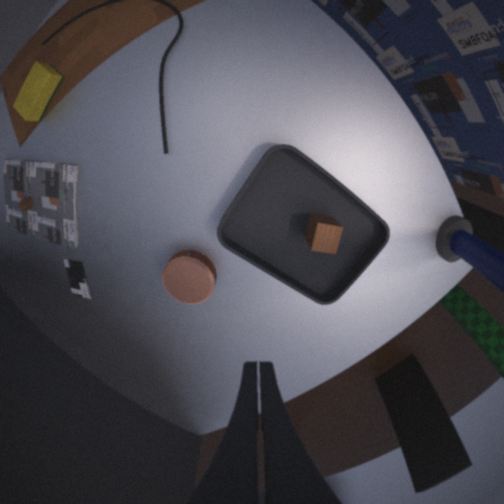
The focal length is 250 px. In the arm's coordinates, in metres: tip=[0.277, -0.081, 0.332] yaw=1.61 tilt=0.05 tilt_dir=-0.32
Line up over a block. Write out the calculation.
Block: pixel (323, 233)
Where the gripper would land: (257, 208)
Error right in the image ≈ 0.087 m
Error up in the image ≈ -0.019 m
Image right, in the arm's axes = (cos(yaw), sin(yaw)) = (cos(1.61), sin(1.61)) = (-0.039, 0.999)
Image up, in the arm's axes = (-sin(yaw), cos(yaw)) = (-0.999, -0.039)
Move = error right · image right + error up · image up = 0.087 · (-0.039, 0.999) + (-0.019) · (-0.999, -0.039) = (0.016, 0.088) m
Target = tip + move = (0.277, -0.081) + (0.016, 0.088) = (0.293, 0.007) m
Length of the move = √(0.016² + 0.088²) = 0.089 m
Already lined up (within 0.02 m)? 0.089 ≥ 0.02, so no
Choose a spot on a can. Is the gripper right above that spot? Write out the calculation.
Can: pixel (189, 276)
Where the gripper would land: (257, 208)
Error right in the image ≈ -0.100 m
Error up in the image ≈ -0.098 m
Image right, in the arm's axes = (cos(yaw), sin(yaw)) = (cos(1.61), sin(1.61)) = (-0.039, 0.999)
Image up, in the arm's axes = (-sin(yaw), cos(yaw)) = (-0.999, -0.039)
Move = error right · image right + error up · image up = -0.100 · (-0.039, 0.999) + (-0.098) · (-0.999, -0.039) = (0.102, -0.096) m
Target = tip + move = (0.277, -0.081) + (0.102, -0.096) = (0.379, -0.177) m
Length of the move = √(0.102² + (-0.096)²) = 0.140 m
Lined up (within 0.02 m)? 0.140 ≥ 0.02, so no
